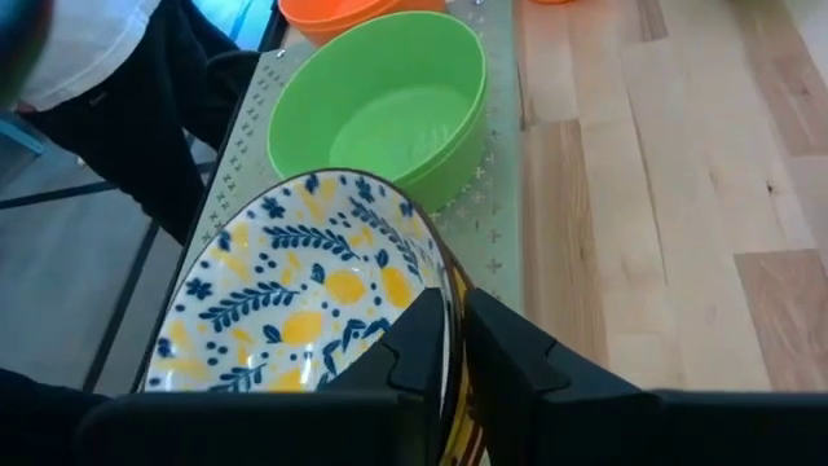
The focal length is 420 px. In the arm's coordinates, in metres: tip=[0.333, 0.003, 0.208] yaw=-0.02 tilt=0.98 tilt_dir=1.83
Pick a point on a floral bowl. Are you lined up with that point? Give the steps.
Floral bowl: pixel (299, 291)
Where the gripper would land if it went straight down: (558, 430)
Error right in the picture ≈ -0.069 m
Error up in the picture ≈ 0.028 m
Picture right, in the arm's axes = (cos(yaw), sin(yaw)) = (cos(-0.02), sin(-0.02)) = (1.000, -0.020)
Picture up, in the arm's axes = (-sin(yaw), cos(yaw)) = (0.020, 1.000)
Move = error right · picture right + error up · picture up = -0.069 · (1.000, -0.020) + 0.028 · (0.020, 1.000) = (-0.068, 0.029) m
New position = tip + move = (0.333, 0.003) + (-0.068, 0.029) = (0.265, 0.032) m
Length of the move = √((-0.068)² + 0.029²) = 0.074 m
Lined up (within 0.02 m)? 0.074 ≥ 0.02, so no
